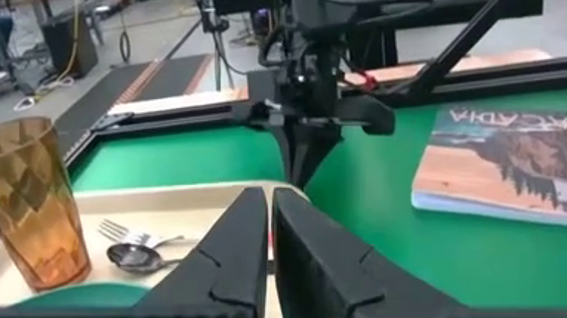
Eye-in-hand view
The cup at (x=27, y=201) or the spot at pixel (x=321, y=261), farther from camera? The cup at (x=27, y=201)
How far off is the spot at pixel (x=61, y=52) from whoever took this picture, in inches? 176.6 inches
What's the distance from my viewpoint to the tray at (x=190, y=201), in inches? 21.6 inches
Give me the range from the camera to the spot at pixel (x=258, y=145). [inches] 26.9 inches
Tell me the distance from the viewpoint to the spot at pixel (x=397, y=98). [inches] 28.6 inches
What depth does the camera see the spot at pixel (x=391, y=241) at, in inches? 18.0 inches
